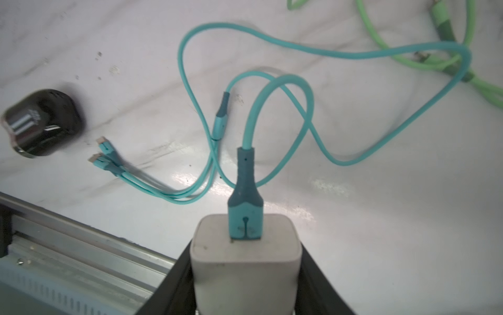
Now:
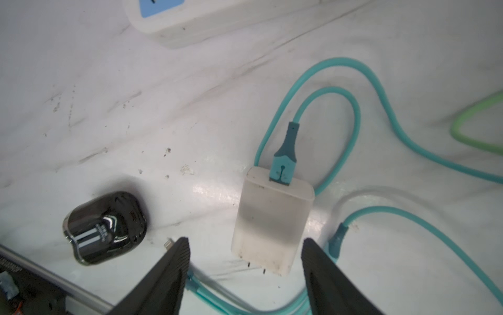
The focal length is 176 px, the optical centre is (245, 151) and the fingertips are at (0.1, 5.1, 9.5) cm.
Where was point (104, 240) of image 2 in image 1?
[37, 124]
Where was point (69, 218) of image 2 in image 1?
[6, 113]
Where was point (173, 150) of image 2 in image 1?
[103, 53]
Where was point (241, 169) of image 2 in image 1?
[159, 64]
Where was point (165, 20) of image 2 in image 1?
out of view
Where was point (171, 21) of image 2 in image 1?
out of view
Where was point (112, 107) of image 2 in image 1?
[51, 20]
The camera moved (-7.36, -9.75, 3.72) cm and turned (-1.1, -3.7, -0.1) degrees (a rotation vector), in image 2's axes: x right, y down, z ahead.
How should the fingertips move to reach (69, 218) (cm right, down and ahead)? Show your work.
Same point in image 1: (6, 113)
Lens distortion: small
Corrected for the turn = (6, 113) rotated by (1.1, 3.7, 0.1) degrees = (35, 112)
Shift in y = 112 - 218 = -106 px
Pixels from centre = 112 - 151 = -39 px
Depth = (focal length * move down - pixels from centre * move ahead) / shift = (176 * (-9.75) - (-39) * 3.72) / (-106) = (-1716 - (-145.08)) / (-106) = -1570.92 / (-106) = 14.8 cm
Right of the camera: about -14.9 cm
Down from the camera: about 5.3 cm
From the fingertips = (right, down, depth) - fingertips = (-14.9, 5.3, 14.8) - (0.1, 5.1, 9.5) = (-15.0, 0.2, 5.3) cm
Between the fingers? no
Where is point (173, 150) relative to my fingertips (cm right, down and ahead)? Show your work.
Same point in image 1: (103, 53)
Lens distortion: small, but non-square pixels can throw off triangulation
Depth by eye: about 15.4 cm
Right of the camera = (x - centre x) * depth / focal length = (173 - 245) * 15.4 / 176 = -6.3 cm
Down from the camera = (y - centre y) * depth / focal length = (150 - 151) * 15.4 / 176 = -0.1 cm
From the fingertips = (right, down, depth) - fingertips = (-6.3, -0.1, 15.4) - (0.1, 5.1, 9.5) = (-6.4, -5.2, 5.9) cm
Between the fingers? no
